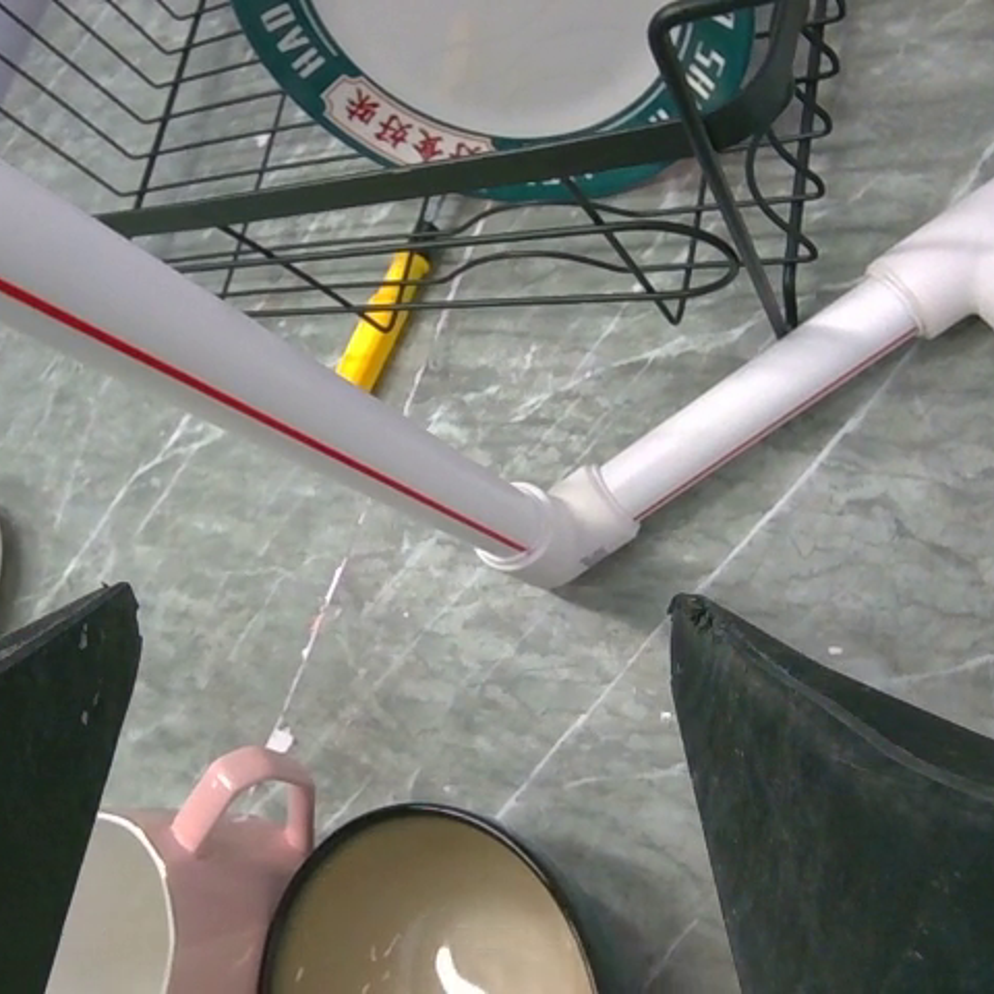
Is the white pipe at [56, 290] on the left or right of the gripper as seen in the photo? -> left
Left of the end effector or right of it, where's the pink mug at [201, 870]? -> left
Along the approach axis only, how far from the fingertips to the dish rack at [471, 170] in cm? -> 14.8
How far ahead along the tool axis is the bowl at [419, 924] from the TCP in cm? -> 1.0
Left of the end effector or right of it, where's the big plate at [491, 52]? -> right
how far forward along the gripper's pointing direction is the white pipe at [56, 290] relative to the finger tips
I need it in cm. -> 4.2
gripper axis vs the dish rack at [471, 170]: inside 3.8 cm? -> yep
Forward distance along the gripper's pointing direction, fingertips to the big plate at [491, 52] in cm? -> 29.2
